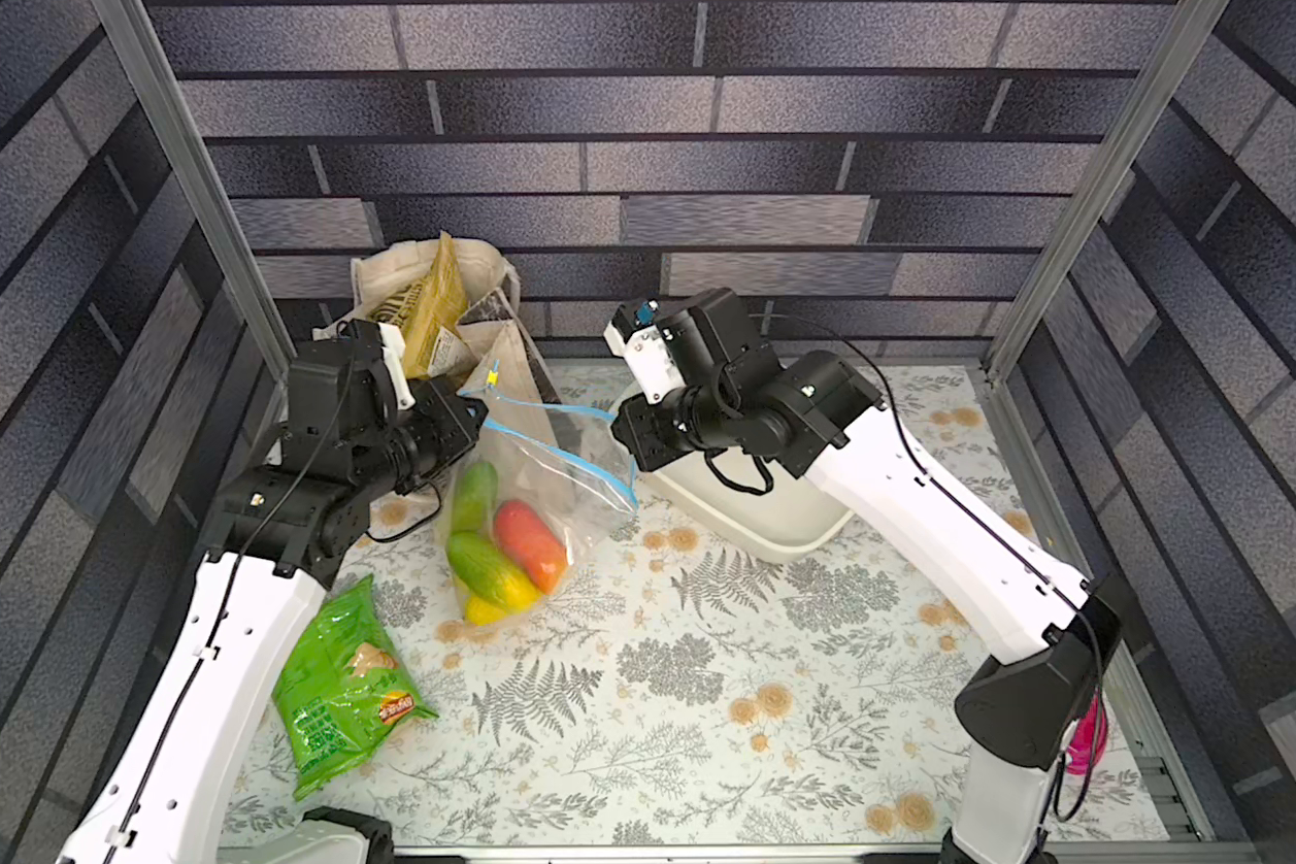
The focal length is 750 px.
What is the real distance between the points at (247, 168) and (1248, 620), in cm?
129.9
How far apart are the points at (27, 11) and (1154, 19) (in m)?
1.201
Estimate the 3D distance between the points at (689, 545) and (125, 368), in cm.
72.7
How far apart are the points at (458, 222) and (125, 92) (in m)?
0.413
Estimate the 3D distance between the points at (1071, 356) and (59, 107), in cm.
129.5
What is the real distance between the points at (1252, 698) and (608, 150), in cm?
96.1
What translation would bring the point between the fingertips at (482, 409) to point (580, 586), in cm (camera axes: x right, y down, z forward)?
8.7, 22.4, 26.2
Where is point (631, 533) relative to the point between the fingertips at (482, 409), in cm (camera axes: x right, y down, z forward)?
15.5, 16.1, 30.9
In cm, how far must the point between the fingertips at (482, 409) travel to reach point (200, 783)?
39.3
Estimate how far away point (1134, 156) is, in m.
0.957
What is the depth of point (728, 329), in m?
0.557
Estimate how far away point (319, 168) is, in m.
1.006
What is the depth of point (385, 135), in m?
0.970
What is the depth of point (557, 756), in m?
0.847
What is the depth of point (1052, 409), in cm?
114.7
